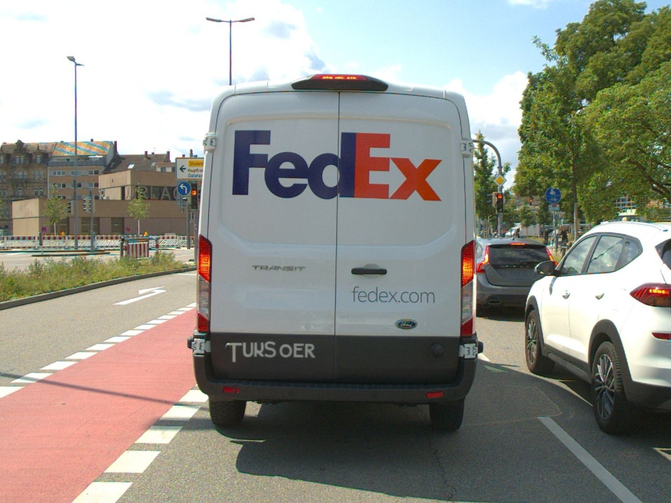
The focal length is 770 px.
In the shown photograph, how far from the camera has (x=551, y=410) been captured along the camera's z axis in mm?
7047

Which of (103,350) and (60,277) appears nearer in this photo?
(103,350)

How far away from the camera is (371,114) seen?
17.2 feet

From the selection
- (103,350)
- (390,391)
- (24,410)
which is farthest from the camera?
(103,350)

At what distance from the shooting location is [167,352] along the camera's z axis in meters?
9.86

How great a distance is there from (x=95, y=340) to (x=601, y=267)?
23.2 ft

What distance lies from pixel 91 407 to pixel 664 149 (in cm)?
2870

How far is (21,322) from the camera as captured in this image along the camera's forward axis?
500 inches

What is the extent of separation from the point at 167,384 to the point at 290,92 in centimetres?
380

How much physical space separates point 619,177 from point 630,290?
29.9 meters

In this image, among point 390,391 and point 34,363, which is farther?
point 34,363

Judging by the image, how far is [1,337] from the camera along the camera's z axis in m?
11.2

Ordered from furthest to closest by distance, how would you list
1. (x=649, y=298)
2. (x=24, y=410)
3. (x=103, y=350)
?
(x=103, y=350) → (x=24, y=410) → (x=649, y=298)

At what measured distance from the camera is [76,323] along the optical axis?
12753mm

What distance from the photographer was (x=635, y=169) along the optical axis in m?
33.4

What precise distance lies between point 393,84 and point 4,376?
532 cm

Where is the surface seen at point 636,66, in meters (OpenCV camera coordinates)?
(23.01, -13.45, 57.76)

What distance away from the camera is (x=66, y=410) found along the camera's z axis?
6730mm

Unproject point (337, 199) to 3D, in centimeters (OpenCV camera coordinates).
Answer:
(2, -34, 521)

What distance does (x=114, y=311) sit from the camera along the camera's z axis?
1460 cm

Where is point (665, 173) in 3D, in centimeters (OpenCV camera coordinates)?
(1306, -294, 3002)

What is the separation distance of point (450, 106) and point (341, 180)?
908 mm

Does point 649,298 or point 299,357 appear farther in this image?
point 649,298
